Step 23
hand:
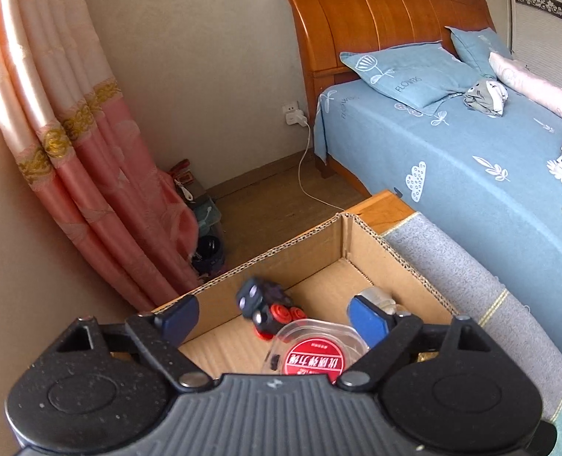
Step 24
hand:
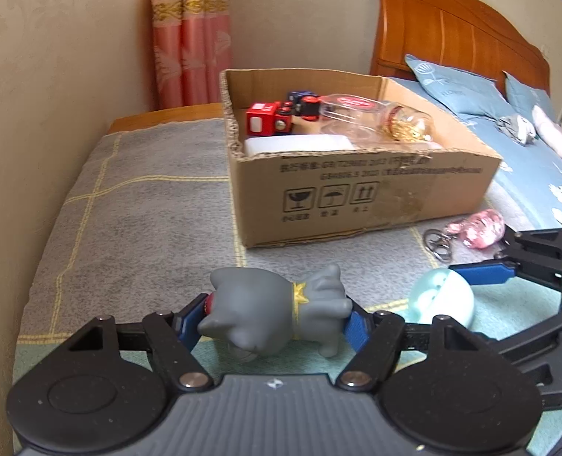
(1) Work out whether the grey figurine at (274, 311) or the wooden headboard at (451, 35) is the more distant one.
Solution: wooden headboard
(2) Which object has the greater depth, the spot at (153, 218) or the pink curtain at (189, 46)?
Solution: pink curtain at (189, 46)
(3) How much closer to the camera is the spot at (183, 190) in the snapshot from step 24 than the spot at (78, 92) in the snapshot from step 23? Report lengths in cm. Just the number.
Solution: 16.1
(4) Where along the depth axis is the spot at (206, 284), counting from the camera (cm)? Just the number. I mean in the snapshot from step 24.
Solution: 17.8
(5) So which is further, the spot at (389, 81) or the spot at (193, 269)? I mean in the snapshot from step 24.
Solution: spot at (389, 81)
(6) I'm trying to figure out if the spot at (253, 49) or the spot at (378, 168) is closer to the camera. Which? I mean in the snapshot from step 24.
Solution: spot at (378, 168)
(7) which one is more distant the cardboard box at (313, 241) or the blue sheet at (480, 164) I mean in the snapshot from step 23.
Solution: blue sheet
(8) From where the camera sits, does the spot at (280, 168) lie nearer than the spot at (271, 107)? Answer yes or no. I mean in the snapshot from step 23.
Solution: No.
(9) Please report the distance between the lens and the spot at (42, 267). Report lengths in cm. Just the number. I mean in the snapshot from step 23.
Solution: 35.1
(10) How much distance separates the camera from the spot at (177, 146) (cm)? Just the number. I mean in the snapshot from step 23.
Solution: 109.2
